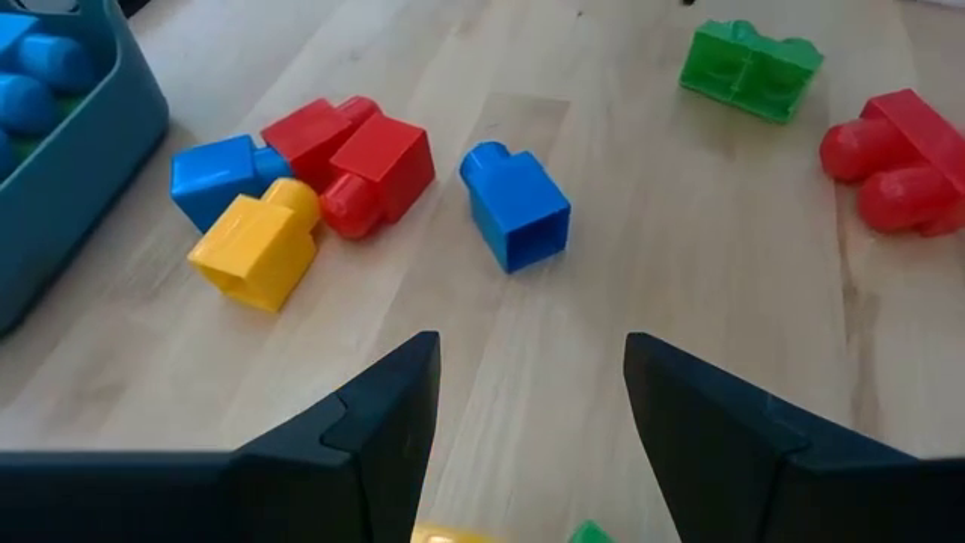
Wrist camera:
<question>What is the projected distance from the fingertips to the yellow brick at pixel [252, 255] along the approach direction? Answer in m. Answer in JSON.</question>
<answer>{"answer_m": 0.093}</answer>
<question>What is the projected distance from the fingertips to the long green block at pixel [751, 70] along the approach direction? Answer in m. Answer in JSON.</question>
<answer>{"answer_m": 0.183}</answer>
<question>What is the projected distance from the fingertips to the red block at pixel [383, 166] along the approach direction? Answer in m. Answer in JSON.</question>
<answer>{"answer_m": 0.129}</answer>
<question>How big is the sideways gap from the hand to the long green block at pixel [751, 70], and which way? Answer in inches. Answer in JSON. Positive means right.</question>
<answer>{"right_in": 5.1}</answer>
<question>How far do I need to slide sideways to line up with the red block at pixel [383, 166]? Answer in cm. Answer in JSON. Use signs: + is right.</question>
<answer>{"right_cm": -5.7}</answer>
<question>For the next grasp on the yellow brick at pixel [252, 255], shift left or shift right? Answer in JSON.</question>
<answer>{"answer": "left"}</answer>
